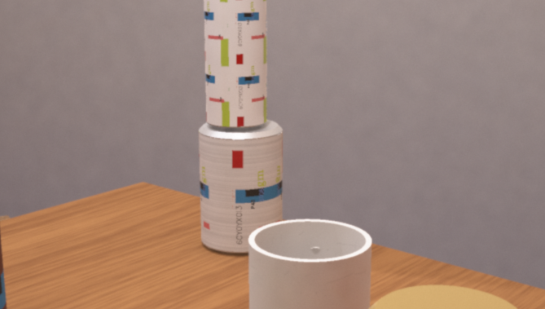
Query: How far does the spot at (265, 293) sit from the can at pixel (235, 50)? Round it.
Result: Just about 0.29m.
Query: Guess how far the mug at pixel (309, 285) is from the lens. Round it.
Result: Somewhere near 0.43m.
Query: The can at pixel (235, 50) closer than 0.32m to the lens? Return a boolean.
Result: false
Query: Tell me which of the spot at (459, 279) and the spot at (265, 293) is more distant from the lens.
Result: The spot at (459, 279) is deeper.
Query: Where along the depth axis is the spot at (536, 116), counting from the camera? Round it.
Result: 2.50m.
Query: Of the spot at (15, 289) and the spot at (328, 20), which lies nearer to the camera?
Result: Should be the spot at (15, 289).
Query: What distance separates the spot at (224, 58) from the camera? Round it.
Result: The depth is 0.69m.
